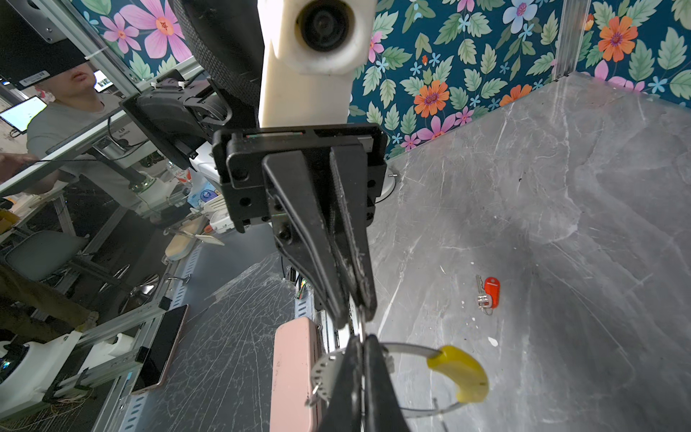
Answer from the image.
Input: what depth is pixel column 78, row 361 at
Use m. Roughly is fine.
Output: 0.62 m
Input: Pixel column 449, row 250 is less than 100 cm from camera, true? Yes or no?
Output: yes
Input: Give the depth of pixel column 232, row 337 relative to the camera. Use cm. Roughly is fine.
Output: 50 cm
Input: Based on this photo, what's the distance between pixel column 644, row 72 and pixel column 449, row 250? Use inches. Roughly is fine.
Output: 23 in
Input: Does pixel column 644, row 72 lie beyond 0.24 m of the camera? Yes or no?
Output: yes
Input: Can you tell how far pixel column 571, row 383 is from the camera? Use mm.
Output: 289 mm
